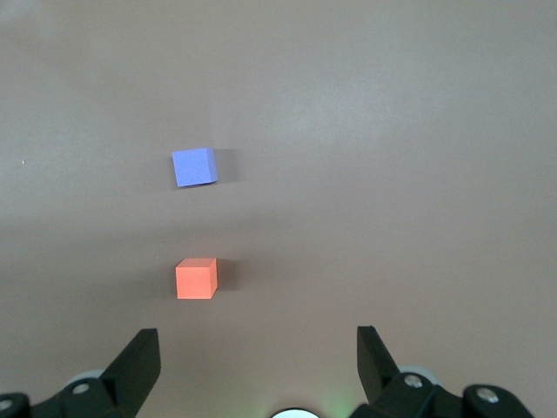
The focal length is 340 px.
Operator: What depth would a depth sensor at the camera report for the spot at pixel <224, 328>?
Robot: About 694 millimetres from the camera.
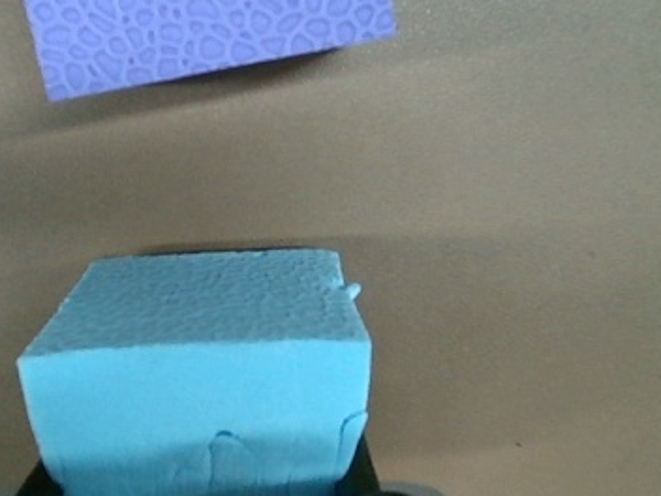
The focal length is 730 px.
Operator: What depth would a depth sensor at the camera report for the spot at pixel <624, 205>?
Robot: About 193 millimetres from the camera.
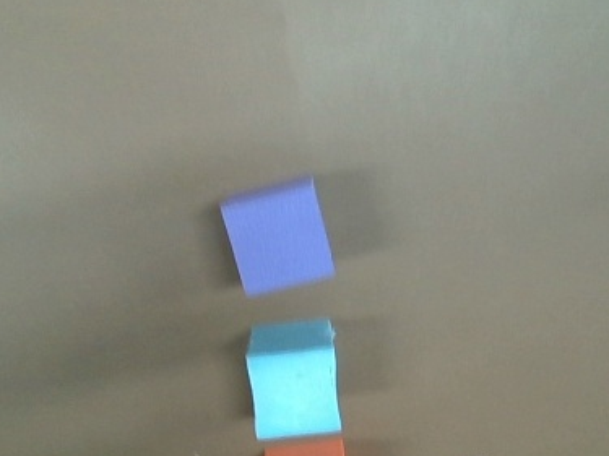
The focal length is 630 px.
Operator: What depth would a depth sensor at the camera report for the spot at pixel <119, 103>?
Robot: About 441 millimetres from the camera.
